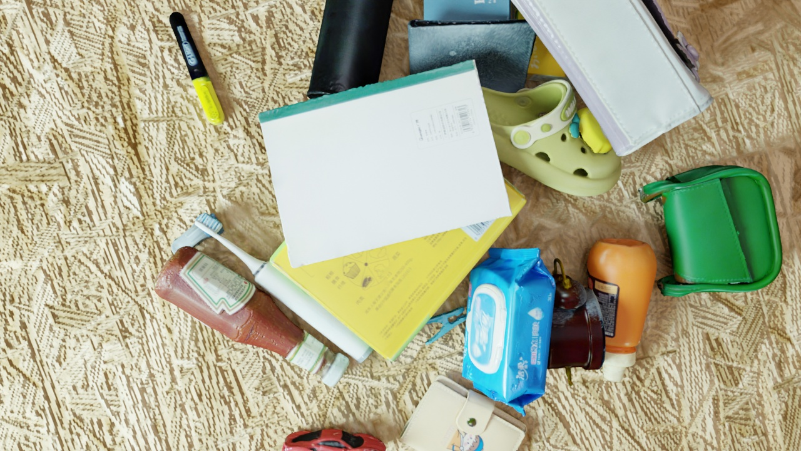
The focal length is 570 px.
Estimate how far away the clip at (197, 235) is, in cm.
59.6
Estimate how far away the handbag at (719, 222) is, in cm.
59.8
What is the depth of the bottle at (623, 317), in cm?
59.6
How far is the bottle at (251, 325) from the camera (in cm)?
58.1
